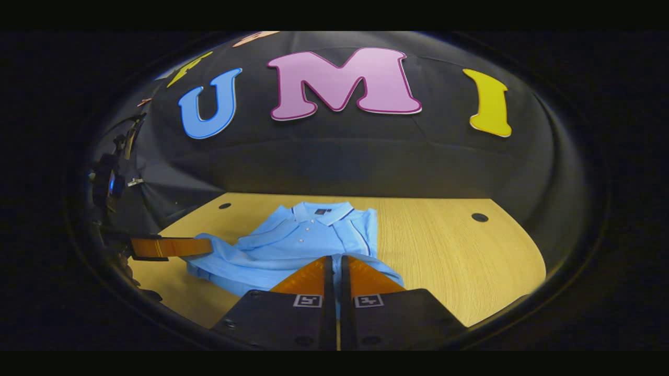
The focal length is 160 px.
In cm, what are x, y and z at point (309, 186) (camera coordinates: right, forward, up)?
(-8.6, 53.5, 5.4)

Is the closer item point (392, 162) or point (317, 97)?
point (317, 97)

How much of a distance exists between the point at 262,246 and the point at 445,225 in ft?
1.53

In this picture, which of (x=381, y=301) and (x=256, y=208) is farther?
(x=256, y=208)

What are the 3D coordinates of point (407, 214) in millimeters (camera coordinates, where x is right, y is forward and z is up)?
(209, 417, -46)

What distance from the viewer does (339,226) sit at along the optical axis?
38.9 cm

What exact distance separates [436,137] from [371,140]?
189 millimetres

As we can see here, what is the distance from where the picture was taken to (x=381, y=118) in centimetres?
32.4

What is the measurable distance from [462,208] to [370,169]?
368 millimetres

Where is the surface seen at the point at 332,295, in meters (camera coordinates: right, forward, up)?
(-0.002, 0.078, -0.065)

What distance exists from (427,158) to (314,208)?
377 millimetres

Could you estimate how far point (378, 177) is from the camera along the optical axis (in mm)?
461

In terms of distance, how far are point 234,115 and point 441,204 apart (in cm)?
76.1

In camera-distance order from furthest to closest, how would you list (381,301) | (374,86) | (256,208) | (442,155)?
(256,208), (442,155), (374,86), (381,301)

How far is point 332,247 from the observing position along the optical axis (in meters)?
0.32

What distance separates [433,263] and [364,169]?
1.115 feet

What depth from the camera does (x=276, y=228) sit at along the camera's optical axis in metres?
0.38

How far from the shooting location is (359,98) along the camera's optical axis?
0.964 feet

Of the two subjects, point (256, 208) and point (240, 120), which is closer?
point (240, 120)

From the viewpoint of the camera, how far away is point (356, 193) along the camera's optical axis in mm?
522

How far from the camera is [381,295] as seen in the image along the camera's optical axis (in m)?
0.07

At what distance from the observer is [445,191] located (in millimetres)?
443

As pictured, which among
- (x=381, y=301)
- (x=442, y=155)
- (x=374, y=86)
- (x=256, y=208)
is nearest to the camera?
(x=381, y=301)
